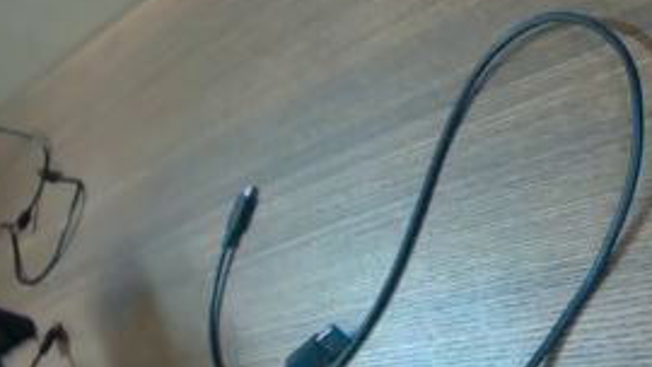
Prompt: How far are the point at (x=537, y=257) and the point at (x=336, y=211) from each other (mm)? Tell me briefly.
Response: The point at (x=336, y=211) lies at a distance from the point at (x=537, y=257) of about 130 millimeters.

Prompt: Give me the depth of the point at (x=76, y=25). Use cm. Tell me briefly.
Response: The point at (x=76, y=25) has a depth from the camera of 74.2 centimeters.

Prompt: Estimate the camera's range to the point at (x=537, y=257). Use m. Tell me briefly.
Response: In this image, the depth of the point at (x=537, y=257) is roughly 0.331 meters.

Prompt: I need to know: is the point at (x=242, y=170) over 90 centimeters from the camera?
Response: nope

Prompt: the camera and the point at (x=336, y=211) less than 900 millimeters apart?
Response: yep

